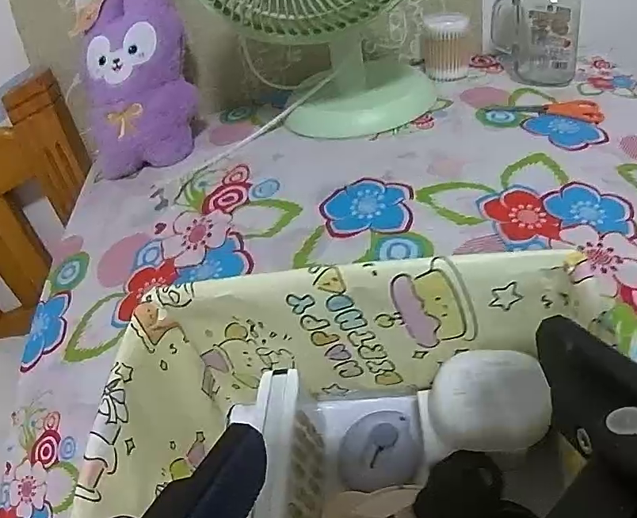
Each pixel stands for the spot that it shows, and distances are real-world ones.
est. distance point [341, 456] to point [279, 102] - 46.1 cm.
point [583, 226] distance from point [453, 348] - 18.7 cm.
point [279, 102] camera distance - 58.1 cm.
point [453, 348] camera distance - 20.7 cm.
